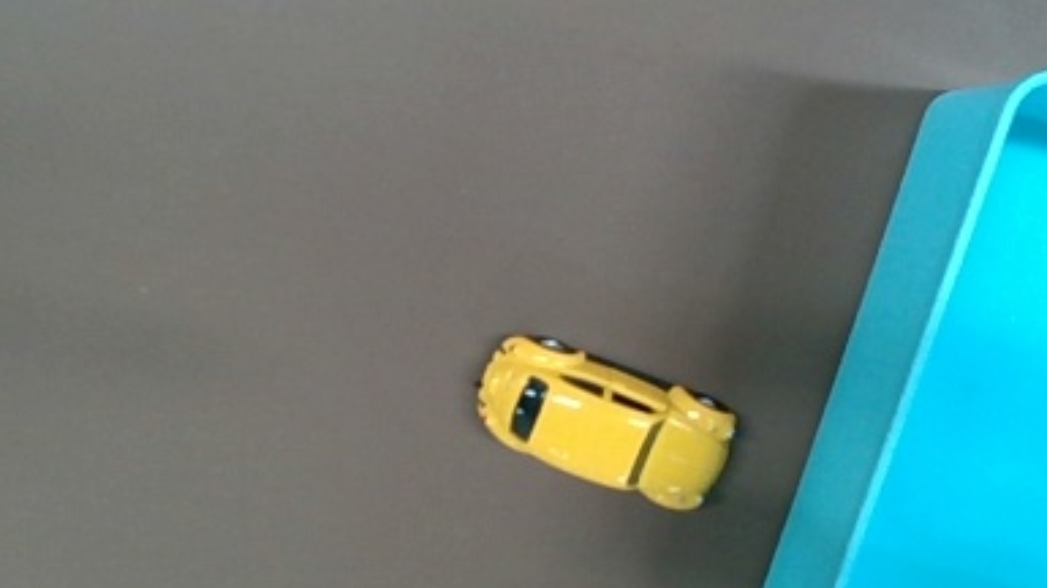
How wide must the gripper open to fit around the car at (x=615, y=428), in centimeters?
roughly 4.7 cm
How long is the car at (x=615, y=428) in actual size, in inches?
roughly 4.1 in
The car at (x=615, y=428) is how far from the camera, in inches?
roughly 16.3 in
